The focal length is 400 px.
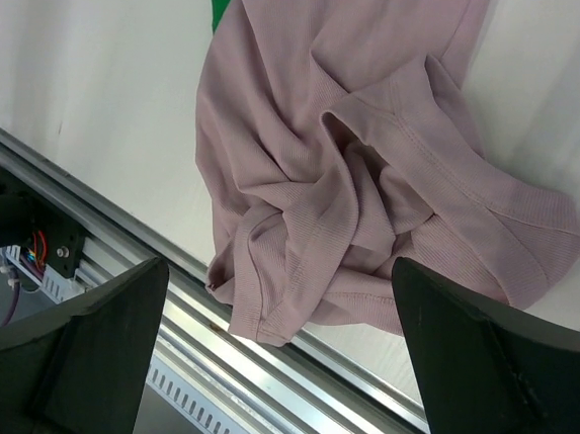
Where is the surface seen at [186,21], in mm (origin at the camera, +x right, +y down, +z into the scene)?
(-92, -174, 349)

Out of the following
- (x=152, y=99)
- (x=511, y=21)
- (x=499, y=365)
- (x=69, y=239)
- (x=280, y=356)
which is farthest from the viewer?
(x=69, y=239)

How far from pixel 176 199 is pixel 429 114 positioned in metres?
0.246

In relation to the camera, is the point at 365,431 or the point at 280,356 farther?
the point at 280,356

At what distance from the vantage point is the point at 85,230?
443mm

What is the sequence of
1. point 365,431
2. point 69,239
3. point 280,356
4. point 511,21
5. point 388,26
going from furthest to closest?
point 69,239 → point 280,356 → point 365,431 → point 388,26 → point 511,21

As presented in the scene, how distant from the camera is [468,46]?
9.98 inches

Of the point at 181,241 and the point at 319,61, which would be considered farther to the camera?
the point at 181,241

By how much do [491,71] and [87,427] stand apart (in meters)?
0.275

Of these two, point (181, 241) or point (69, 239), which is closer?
point (181, 241)

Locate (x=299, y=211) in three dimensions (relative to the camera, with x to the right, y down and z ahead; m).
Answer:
(0.006, -0.003, 0.267)

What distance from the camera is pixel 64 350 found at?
8.0 cm

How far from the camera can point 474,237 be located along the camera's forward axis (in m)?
0.234

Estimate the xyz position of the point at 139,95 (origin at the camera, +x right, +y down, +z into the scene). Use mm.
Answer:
(-148, -119, 385)

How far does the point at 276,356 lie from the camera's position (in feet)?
1.150

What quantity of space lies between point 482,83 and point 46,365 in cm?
27.1

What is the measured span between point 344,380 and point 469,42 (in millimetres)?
268

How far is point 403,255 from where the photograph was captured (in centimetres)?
26.9

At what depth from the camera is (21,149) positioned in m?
0.492

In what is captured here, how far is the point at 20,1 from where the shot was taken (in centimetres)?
45.1

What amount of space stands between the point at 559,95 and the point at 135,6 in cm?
36.2

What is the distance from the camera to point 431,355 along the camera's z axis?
4.50 inches

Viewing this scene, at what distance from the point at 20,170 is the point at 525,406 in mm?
567
